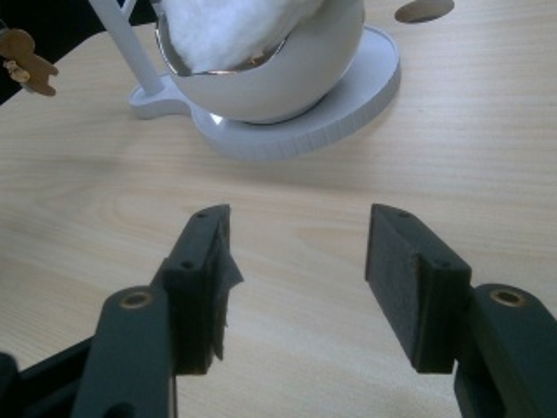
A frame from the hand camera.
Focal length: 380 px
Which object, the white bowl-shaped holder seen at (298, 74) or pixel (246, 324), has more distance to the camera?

The white bowl-shaped holder seen at (298, 74).

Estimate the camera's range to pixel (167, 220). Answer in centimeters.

25.3 centimeters.

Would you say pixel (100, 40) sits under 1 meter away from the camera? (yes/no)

Yes.

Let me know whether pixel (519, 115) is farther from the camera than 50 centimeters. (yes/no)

No.

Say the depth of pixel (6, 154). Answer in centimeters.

41.2 centimeters.

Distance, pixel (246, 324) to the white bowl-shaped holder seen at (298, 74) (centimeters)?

13.8 centimeters.

